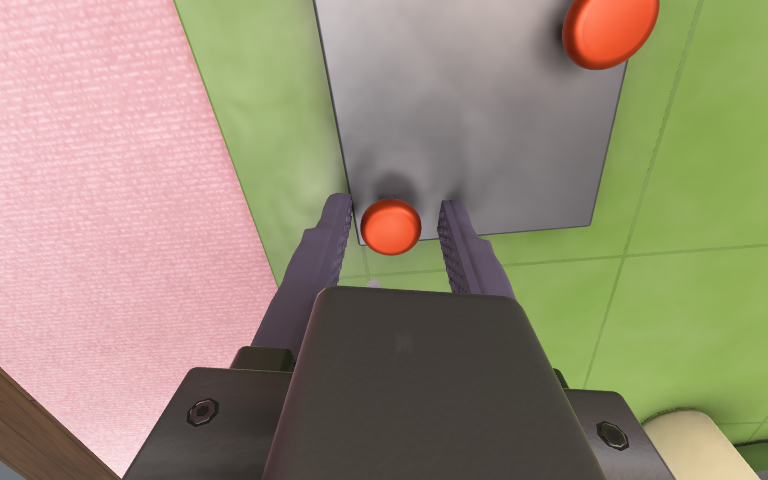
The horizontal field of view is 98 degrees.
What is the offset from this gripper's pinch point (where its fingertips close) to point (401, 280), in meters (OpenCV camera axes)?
(0.005, 0.039, 0.042)

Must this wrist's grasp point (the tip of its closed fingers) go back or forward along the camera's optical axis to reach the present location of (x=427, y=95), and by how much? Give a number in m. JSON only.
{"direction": "back", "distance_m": 0.028}

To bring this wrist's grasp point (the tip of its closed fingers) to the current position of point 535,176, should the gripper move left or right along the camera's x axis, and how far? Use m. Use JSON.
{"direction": "right", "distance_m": 0.065}

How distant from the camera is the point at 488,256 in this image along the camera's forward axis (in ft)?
0.40

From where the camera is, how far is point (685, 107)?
15.3cm

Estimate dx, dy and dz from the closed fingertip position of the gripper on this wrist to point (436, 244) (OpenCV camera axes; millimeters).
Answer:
(25, 16, 27)

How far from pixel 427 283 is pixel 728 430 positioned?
0.30m

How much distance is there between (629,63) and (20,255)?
0.36m

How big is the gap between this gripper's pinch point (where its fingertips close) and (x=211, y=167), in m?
0.10

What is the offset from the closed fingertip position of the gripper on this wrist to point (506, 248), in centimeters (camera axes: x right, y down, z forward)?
(6.5, 1.9, 2.7)

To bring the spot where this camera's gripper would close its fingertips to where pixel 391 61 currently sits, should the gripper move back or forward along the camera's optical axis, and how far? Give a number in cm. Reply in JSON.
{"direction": "back", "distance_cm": 3.4}

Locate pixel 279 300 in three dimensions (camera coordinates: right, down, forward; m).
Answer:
(-0.029, 0.017, 0.094)

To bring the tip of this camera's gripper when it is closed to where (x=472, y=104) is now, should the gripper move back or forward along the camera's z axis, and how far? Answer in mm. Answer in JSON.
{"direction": "back", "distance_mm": 26}

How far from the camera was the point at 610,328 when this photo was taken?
226 millimetres

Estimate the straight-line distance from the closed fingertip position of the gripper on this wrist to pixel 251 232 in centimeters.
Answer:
9.3

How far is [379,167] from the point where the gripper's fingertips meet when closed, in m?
0.02

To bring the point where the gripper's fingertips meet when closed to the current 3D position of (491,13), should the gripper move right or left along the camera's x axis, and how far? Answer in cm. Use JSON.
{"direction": "right", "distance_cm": 3.4}

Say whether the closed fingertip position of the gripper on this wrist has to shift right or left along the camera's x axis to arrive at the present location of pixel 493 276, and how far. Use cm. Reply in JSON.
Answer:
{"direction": "right", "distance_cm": 3.0}

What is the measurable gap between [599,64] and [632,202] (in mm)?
95

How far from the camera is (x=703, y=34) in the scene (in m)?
0.14
